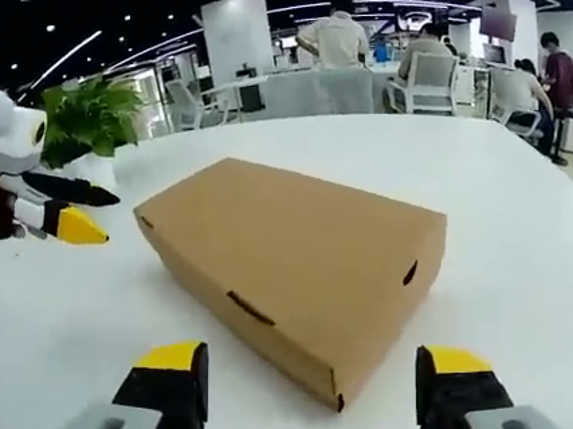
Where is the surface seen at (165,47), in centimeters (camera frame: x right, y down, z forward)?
(-268.1, -365.6, 500.3)

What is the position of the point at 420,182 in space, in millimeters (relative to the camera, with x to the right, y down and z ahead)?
(230, -55, 446)

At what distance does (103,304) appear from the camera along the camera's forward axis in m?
0.305

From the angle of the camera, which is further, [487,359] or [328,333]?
[487,359]

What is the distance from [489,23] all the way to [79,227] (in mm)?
3648

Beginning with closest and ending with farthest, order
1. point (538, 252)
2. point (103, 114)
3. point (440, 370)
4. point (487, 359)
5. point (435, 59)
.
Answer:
point (440, 370) → point (487, 359) → point (538, 252) → point (103, 114) → point (435, 59)

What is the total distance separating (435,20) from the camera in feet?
7.347

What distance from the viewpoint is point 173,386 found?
7.3 cm

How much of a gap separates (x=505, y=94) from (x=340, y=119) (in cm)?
230.9

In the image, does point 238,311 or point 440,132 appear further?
point 440,132

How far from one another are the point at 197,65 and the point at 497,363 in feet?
20.877

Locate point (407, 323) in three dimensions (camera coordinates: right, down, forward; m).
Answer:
(0.106, 0.096, 0.220)

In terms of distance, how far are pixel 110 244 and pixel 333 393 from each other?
0.451 meters

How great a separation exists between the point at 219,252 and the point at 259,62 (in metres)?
5.476

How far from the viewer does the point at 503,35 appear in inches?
78.07

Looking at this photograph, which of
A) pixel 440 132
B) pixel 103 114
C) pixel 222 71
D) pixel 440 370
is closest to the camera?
pixel 440 370

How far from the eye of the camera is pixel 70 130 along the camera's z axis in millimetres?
498

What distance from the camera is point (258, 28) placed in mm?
4558

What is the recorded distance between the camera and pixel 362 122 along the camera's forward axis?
813 mm

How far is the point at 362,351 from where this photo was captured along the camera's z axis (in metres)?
0.141

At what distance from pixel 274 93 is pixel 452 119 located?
746 mm

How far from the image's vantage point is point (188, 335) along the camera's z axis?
255 millimetres

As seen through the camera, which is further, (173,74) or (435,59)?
(173,74)
